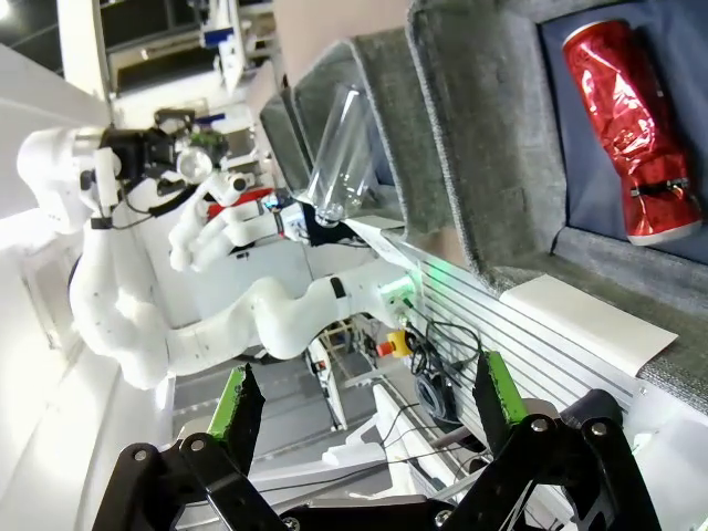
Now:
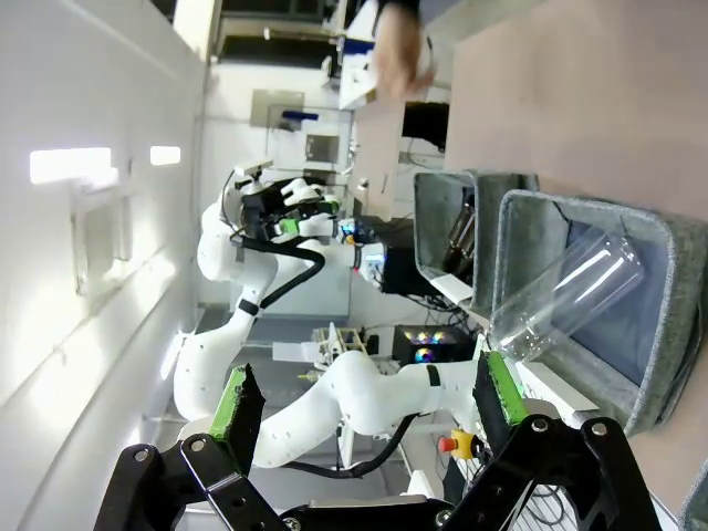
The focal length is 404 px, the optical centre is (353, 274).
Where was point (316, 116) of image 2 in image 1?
[223, 115]
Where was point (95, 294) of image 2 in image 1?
[68, 346]
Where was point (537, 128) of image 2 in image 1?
[326, 35]
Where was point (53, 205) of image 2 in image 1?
[3, 274]
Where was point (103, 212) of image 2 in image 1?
[51, 268]
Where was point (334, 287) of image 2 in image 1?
[293, 268]
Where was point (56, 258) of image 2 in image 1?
[22, 321]
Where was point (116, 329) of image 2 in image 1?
[99, 372]
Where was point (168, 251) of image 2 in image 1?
[126, 287]
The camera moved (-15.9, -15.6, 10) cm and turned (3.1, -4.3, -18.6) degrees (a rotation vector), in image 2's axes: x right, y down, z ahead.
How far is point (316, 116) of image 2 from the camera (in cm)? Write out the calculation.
Match in image 1: (223, 115)
Lens distortion: too large to triangulate
Depth by eye ≈ 531.0 cm
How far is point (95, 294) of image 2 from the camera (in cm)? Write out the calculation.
Match in image 1: (68, 346)
Lens distortion: too large to triangulate
Depth by eye ≈ 249.4 cm
